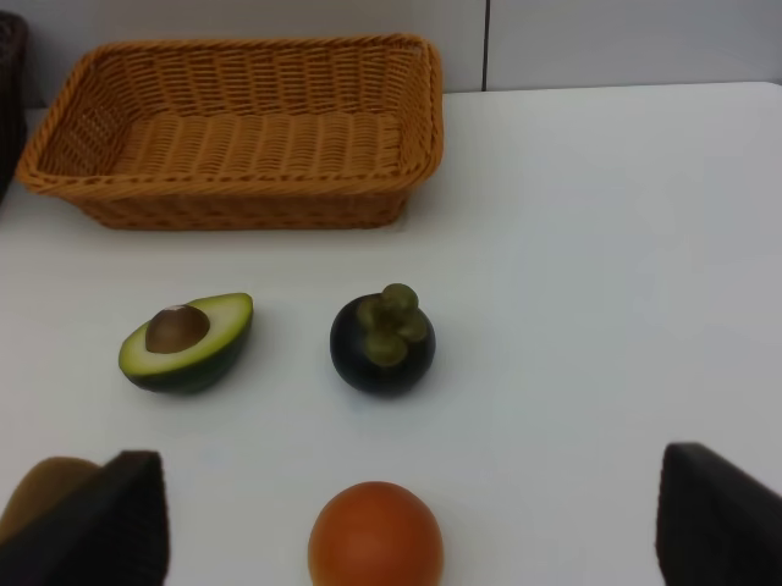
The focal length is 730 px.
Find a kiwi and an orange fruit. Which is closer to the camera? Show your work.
Kiwi: at (38, 486), depth ≈ 36.9 cm
Orange fruit: at (373, 540), depth ≈ 33.2 cm
Comparison: 33.2 < 36.9
Closer to the camera: orange fruit
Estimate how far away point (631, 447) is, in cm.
42.1
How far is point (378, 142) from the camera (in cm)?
63.6
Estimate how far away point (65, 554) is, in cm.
8.7
